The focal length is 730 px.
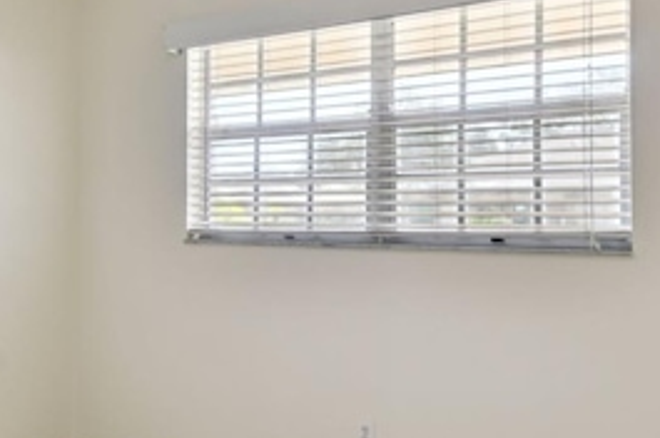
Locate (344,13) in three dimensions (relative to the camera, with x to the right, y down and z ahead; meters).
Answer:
(0.05, -0.79, 2.80)

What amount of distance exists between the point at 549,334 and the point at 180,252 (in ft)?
5.36

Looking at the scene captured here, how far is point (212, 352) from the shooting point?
10.4ft

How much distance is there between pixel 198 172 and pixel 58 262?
0.89m

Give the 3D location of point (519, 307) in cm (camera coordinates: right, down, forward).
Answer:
(64, 30, 251)

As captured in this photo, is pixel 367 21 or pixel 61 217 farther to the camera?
pixel 61 217

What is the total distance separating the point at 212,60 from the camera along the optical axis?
321 cm

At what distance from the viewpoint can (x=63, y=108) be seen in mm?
3534

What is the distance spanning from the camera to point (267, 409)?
3.04 metres

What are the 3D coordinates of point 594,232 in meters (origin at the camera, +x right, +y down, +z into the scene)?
(0.84, 0.04, 2.38)

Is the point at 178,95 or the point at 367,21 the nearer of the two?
the point at 367,21

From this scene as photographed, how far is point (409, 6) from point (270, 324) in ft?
4.52

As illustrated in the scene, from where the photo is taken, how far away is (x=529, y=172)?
2.48m

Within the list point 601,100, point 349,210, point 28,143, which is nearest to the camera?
point 601,100

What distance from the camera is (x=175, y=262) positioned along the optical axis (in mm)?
3286

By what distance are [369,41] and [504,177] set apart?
76 centimetres

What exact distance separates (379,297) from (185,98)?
4.19 ft

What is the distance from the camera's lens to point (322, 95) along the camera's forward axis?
2.93 m

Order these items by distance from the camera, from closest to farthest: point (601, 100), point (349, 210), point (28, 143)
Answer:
point (601, 100) → point (349, 210) → point (28, 143)

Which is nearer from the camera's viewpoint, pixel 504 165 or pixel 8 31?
pixel 504 165

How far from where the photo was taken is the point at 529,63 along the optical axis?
2.49 meters

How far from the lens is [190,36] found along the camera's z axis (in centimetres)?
317

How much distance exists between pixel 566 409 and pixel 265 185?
1438 mm
